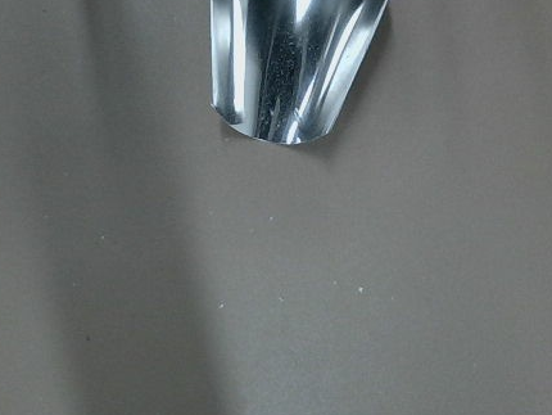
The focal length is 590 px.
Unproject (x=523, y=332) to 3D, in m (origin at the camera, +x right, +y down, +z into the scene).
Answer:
(0.147, 0.074, 0.360)

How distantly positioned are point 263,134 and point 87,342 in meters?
0.164

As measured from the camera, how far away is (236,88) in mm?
333

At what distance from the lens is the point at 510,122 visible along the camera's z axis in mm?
348

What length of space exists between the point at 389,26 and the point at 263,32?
0.076m

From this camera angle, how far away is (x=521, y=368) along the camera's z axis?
362mm

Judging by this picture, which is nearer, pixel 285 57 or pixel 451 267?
pixel 285 57

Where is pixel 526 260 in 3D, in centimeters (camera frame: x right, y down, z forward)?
(14.9, 3.1, 35.6)

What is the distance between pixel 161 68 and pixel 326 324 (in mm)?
181

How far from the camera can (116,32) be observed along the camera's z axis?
0.343m

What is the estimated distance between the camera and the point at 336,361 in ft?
1.187

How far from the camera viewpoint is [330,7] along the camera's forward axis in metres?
0.323

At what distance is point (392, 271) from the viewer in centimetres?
35.7

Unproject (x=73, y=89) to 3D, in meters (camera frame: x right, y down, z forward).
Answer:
(-0.119, -0.070, 0.346)

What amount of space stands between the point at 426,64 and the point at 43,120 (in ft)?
0.750

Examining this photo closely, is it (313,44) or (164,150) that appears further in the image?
(164,150)

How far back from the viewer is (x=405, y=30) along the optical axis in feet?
1.124

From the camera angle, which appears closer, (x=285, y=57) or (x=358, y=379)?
(x=285, y=57)

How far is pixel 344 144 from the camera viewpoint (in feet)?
1.146

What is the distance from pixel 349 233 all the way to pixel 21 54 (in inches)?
8.70

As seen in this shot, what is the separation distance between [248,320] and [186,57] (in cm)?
16.0
